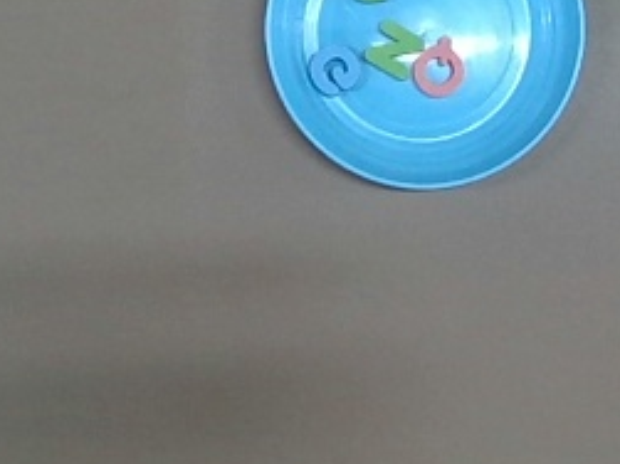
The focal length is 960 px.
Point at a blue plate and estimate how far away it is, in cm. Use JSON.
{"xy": [426, 20], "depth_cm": 61.1}
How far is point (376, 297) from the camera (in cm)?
62.5
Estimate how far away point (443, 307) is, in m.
0.626
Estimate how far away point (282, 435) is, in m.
0.629
